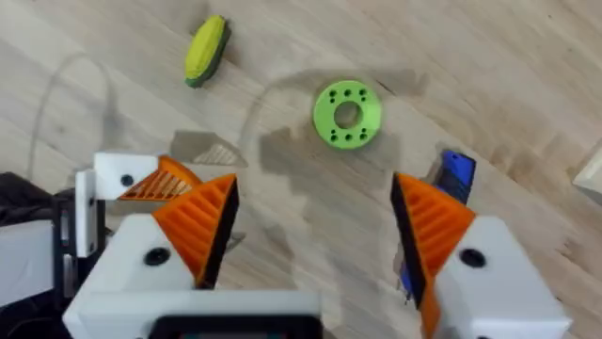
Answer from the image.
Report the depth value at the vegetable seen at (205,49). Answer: 41.3 cm
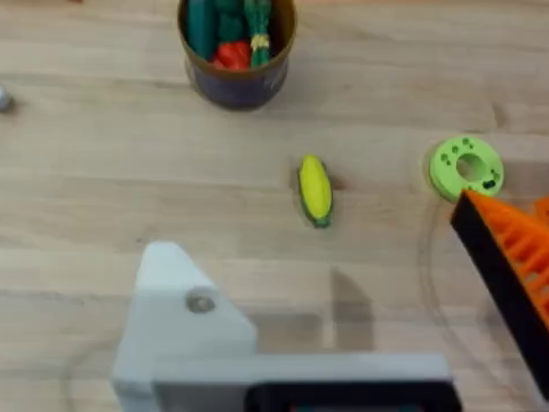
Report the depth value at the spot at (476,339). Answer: 50.2 cm
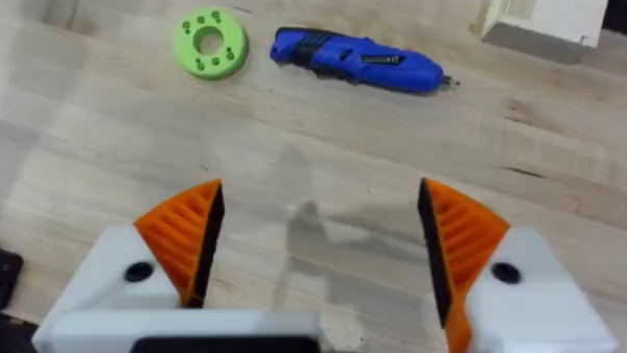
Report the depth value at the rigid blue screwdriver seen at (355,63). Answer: 43.8 cm
